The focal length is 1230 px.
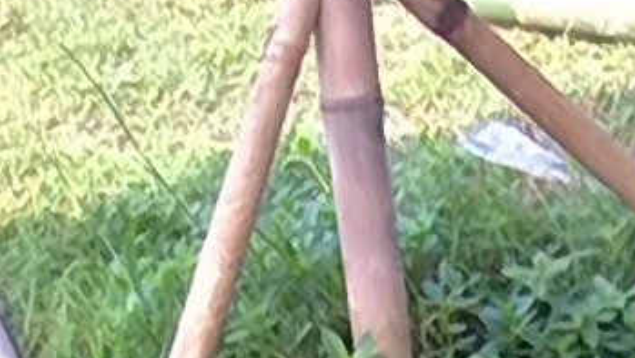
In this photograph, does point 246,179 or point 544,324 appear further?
point 544,324

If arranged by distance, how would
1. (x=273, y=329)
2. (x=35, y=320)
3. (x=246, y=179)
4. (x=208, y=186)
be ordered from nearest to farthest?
(x=246, y=179) < (x=273, y=329) < (x=35, y=320) < (x=208, y=186)

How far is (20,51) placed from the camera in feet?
7.132

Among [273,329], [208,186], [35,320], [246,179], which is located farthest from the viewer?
[208,186]

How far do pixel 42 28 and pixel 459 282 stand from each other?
1289 millimetres

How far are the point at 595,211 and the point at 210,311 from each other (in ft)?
1.525

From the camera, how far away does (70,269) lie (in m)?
1.401

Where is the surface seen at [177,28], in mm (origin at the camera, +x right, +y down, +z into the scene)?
(-253, -273, 2214)

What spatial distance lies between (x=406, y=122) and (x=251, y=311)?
2.160 feet

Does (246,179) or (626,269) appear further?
(626,269)

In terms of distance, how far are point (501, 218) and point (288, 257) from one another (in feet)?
0.961

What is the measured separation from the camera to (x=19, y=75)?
205.9 cm

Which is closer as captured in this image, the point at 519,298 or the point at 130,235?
the point at 519,298

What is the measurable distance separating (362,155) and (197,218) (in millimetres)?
447

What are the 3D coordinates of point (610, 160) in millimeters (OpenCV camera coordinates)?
(276, -17, 1179)

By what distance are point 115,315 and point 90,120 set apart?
67.9cm

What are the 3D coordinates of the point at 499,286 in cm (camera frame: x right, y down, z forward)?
(18.3, 10.8, 125.6)

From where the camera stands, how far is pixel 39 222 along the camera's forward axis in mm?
1549

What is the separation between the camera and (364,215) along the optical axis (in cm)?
113.4

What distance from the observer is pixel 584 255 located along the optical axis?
4.167ft

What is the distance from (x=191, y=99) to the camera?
1904mm

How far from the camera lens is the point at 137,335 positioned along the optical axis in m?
1.238

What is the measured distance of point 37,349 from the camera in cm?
124.4
